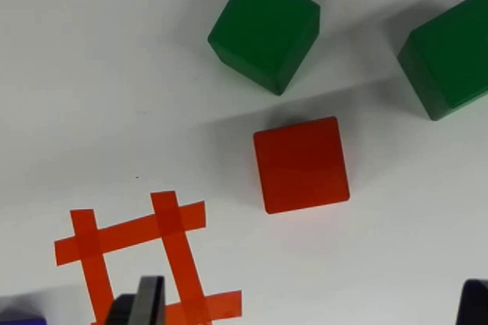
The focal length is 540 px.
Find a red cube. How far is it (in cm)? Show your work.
Pixel: (297, 150)
Edges: (259, 172), (343, 158)
Size in the image = √((343 − 259)² + (172 − 158)²) = 85 px
Actual size ≈ 4.9 cm
Distance = focal length × actual size ÷ size in the image = 540 × 4.9 ÷ 85 = 31.1 cm
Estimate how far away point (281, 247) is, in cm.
37.1
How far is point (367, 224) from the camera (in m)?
0.358
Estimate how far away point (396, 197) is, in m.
0.354
